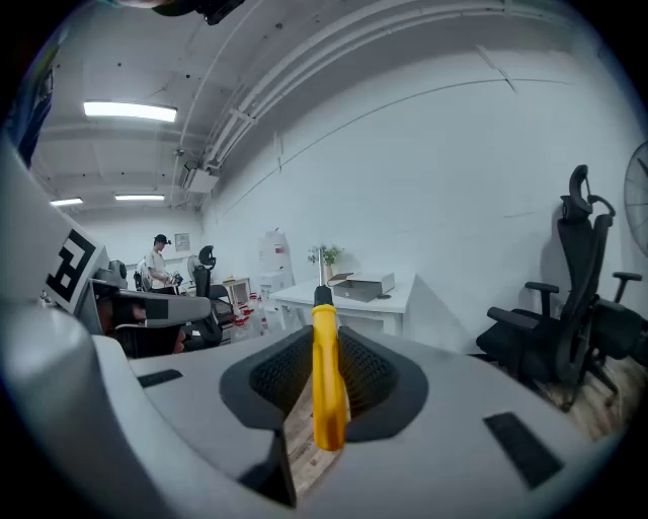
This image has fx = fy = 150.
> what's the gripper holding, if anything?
a yellow-handled tool, like a screwdriver
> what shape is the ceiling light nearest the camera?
a long rectangle
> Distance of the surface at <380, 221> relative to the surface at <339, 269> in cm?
56
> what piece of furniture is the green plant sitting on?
a white table
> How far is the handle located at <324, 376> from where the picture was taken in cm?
9
